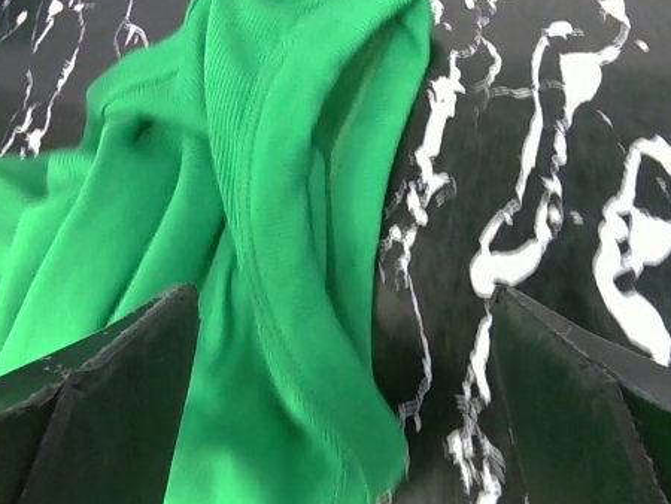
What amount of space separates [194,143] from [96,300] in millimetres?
60

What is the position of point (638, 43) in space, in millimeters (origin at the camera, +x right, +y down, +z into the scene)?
(106, -73, 198)

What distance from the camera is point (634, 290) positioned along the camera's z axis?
186 mm

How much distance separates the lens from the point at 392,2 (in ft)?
0.654

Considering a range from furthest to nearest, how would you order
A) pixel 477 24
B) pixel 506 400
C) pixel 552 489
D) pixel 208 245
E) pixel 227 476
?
pixel 477 24 → pixel 208 245 → pixel 227 476 → pixel 506 400 → pixel 552 489

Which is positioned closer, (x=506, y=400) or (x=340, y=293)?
(x=506, y=400)

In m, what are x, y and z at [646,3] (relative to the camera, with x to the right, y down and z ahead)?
(0.110, -0.088, 0.200)

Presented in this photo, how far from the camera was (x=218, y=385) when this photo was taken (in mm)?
186

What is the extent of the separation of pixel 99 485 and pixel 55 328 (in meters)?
0.091

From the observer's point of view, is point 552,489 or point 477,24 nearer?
point 552,489

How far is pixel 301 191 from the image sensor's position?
7.50 inches

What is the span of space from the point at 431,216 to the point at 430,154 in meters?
0.024

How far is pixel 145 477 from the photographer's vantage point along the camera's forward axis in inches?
4.52

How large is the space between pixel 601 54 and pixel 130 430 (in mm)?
191

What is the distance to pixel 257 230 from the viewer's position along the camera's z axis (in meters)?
0.189

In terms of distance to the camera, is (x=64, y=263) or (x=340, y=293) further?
(x=340, y=293)

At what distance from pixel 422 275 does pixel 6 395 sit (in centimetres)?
14.7

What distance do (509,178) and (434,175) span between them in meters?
0.026

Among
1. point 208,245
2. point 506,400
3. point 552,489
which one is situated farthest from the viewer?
point 208,245

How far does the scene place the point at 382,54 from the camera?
8.37 inches

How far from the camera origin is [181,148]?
19.8cm

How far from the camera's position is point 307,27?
7.57 inches

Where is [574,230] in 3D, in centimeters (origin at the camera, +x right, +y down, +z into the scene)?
(8.0, -0.7, 19.4)
